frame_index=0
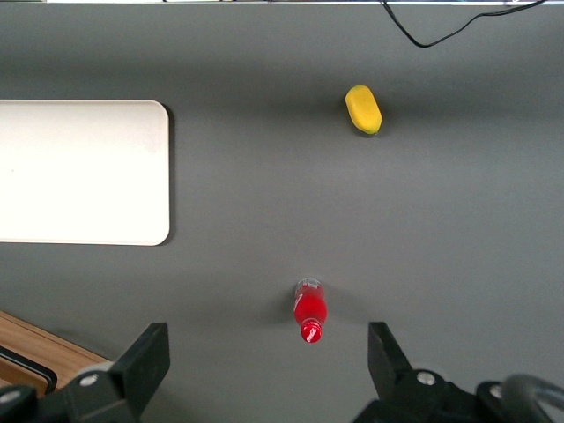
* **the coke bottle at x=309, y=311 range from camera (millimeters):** 496
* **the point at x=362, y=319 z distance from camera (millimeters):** 639
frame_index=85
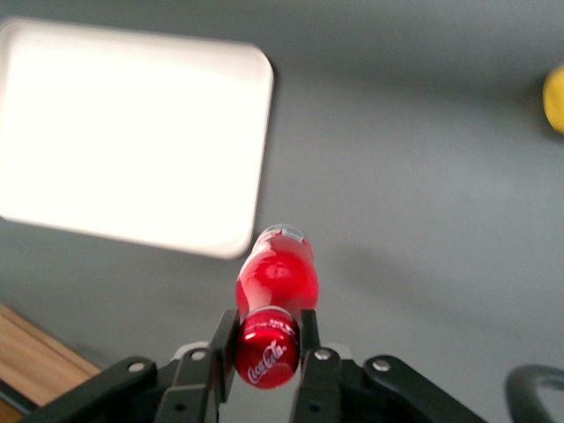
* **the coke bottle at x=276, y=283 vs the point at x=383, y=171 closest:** coke bottle at x=276, y=283
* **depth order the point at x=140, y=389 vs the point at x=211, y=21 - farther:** point at x=211, y=21
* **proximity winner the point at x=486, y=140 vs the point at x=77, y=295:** point at x=486, y=140
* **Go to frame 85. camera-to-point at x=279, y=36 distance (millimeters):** 426
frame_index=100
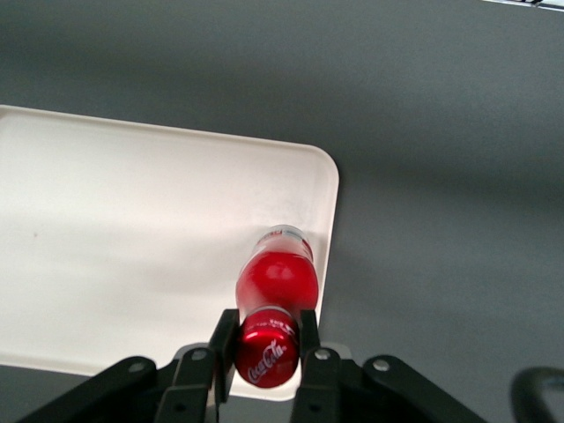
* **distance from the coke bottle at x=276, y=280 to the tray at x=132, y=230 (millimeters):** 235
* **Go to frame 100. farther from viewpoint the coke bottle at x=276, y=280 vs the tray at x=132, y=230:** tray
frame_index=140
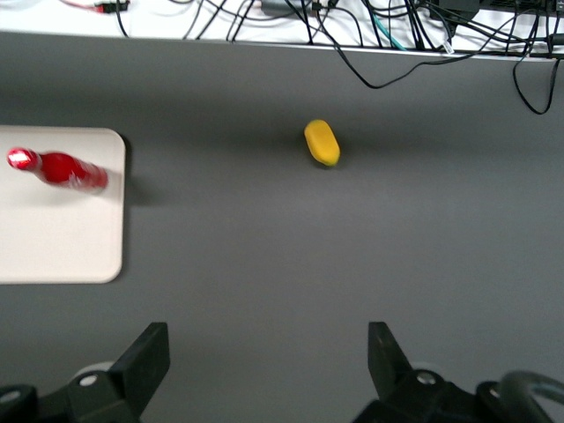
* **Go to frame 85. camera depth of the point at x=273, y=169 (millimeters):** 442
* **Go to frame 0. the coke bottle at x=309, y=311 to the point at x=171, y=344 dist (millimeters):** 325
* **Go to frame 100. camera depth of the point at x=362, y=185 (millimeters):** 355
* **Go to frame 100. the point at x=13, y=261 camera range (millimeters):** 357
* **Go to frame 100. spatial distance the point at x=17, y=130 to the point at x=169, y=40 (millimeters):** 186
